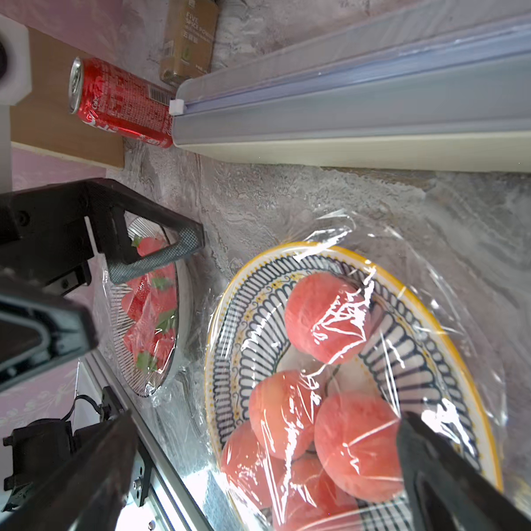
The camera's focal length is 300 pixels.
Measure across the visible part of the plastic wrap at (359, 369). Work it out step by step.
True span ≈ 20.6 cm
Opposite edges: (205, 371), (501, 369)
Span in pixels = √((501 - 205)² + (371 - 369)²) = 296 px
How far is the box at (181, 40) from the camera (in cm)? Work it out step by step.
True span ≈ 5.1 cm
Opposite edges: (164, 38), (212, 46)
Span in pixels = √((212 - 164)² + (46 - 38)²) = 49 px
Depth = focal length × true span / span in pixels = 300 × 5.1 / 49 = 31.2 cm
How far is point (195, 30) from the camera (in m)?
0.317
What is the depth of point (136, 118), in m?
0.342
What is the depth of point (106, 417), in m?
0.518
